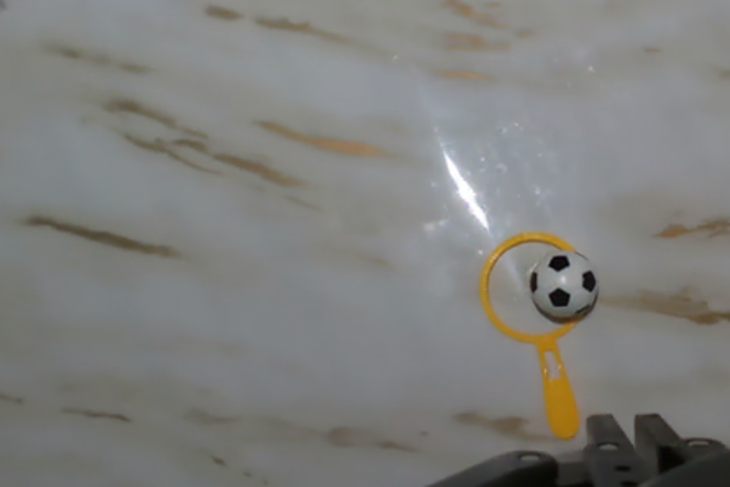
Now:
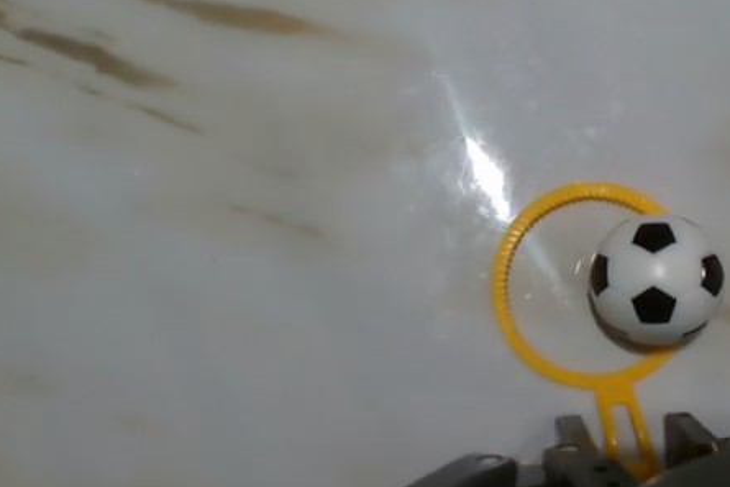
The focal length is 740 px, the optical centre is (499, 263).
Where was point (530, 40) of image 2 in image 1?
[497, 154]
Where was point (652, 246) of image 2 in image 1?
[557, 268]
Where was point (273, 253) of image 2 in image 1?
[361, 274]
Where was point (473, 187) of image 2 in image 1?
[466, 236]
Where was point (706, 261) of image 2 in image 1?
[585, 274]
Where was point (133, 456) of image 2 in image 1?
[290, 385]
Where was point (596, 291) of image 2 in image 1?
[532, 290]
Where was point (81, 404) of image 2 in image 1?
[261, 357]
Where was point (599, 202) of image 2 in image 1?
[536, 242]
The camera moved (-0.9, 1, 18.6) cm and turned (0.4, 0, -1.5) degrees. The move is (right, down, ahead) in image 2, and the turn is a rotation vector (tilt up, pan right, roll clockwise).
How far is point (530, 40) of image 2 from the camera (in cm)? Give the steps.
In image 1: (497, 154)
Lens distortion: small
Corrected for the turn = (497, 154) rotated by (-0.4, 0, 1.5) degrees = (500, 159)
Parallax in y = 159 - 40 = 119 px
Pixels from centre = 159 - 263 = -104 px
Depth = (focal length · move down - pixels from centre · move ahead) / parallax = (740 · 1 - (-104) · 18.6) / 119 = (740 - (-1934.4)) / 119 = 2674.4 / 119 = 22.5 cm
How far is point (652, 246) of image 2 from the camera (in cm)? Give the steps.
In image 1: (557, 268)
Lens distortion: small
Corrected for the turn = (557, 268) rotated by (-0.4, 0, 1.5) degrees = (557, 275)
Parallax in x = 557 - 652 = -95 px
Pixels from centre = 557 - 499 = 58 px
Depth = (focal length · move right - pixels from centre · move ahead) / parallax = (740 · (-0.9) - 58 · 18.6) / (-95) = (-666 - 1078.8) / (-95) = -1744.8 / (-95) = 18.4 cm
